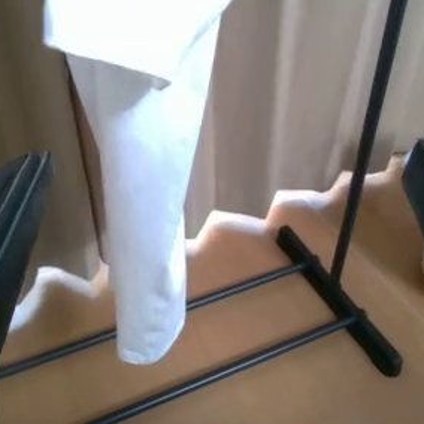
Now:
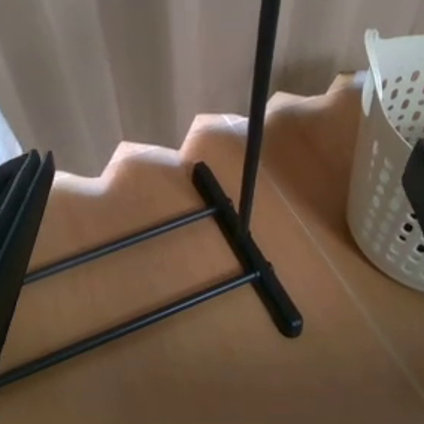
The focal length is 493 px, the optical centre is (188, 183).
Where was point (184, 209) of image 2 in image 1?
[272, 267]
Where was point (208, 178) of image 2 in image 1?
[293, 238]
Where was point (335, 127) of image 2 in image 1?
[395, 198]
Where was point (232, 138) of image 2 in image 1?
[308, 211]
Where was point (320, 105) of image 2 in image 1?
[381, 180]
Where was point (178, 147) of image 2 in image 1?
[264, 216]
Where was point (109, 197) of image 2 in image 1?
[204, 258]
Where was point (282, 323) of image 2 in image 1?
[382, 362]
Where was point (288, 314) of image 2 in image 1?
[388, 353]
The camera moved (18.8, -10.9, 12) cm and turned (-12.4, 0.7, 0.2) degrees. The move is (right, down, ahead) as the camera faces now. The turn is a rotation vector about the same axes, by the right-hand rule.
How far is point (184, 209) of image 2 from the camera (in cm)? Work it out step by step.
Match in image 1: (272, 267)
Lens distortion: small
With the camera's turn undone = (272, 267) rotated by (12.4, -0.7, -0.2) degrees = (265, 159)
Shift in x = 265 - 184 = 81 px
Pixels from centre = 265 - 188 = 77 px
Depth = (focal length * move right - pixels from centre * move ahead) / shift = (493 * 18.8 - 77 * 12) / 81 = (9268.4 - 924) / 81 = 8344.4 / 81 = 103.0 cm
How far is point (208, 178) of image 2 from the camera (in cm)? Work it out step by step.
Match in image 1: (293, 238)
Lens distortion: small
With the camera's turn undone = (293, 238) rotated by (12.4, -0.7, -0.2) degrees = (287, 131)
Shift in x = 287 - 208 = 79 px
Pixels from centre = 287 - 188 = 99 px
Depth = (focal length * move right - pixels from centre * move ahead) / shift = (493 * 18.8 - 99 * 12) / 79 = (9268.4 - 1188) / 79 = 8080.4 / 79 = 102.3 cm
